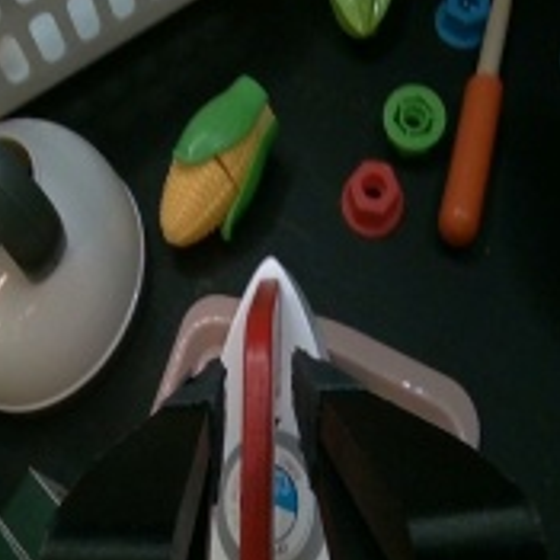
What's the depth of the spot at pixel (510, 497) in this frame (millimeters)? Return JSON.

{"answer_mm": 77}

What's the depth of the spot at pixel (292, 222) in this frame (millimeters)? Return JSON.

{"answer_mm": 284}

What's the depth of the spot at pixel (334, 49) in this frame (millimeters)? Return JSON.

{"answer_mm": 327}

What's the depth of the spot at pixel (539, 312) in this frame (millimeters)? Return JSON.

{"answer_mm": 254}

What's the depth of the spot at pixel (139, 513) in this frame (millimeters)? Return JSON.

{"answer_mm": 73}

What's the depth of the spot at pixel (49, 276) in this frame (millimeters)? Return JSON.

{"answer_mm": 220}

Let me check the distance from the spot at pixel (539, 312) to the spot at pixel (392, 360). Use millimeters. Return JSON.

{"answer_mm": 75}

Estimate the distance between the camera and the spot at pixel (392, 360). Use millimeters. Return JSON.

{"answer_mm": 243}

